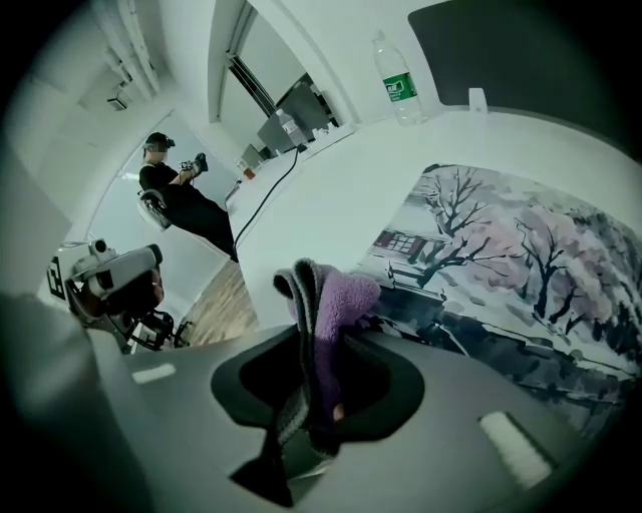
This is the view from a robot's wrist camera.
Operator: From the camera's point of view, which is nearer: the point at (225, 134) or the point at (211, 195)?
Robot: point at (225, 134)
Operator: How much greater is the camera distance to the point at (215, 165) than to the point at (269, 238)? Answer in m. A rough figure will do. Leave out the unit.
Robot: 1.7
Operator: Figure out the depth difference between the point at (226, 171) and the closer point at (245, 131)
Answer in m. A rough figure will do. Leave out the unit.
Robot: 0.6
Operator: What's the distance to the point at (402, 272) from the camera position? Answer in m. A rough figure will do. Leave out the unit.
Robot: 0.1
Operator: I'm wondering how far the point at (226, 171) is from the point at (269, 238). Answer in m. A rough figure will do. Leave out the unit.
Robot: 2.6
